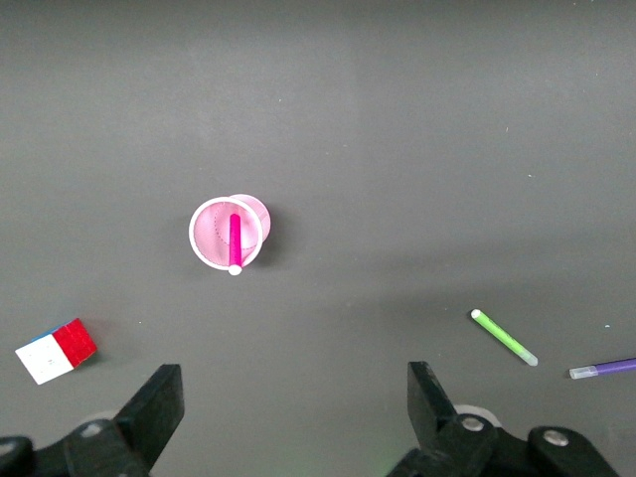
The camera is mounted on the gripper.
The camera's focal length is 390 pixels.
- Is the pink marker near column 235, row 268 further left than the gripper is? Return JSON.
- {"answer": true}
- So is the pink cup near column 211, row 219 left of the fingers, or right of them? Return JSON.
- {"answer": "left"}
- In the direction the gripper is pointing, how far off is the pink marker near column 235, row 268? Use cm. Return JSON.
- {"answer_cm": 29.6}
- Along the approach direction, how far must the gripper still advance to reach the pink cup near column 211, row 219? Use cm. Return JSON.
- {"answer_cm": 35.9}
